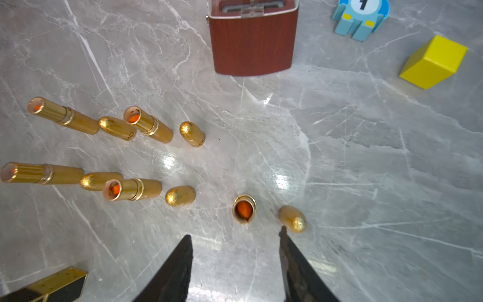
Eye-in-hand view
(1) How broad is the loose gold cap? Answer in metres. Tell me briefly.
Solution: 0.018 meters, roughly.
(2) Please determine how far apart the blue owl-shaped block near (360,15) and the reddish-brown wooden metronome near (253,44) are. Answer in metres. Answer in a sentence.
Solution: I get 0.128 meters.
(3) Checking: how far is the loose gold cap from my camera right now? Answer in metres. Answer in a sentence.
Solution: It's about 0.167 meters away.
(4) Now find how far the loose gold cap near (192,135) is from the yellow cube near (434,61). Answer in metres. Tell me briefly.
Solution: Around 0.241 meters.
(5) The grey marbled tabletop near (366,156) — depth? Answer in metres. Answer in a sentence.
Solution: I'd say 0.176 meters.
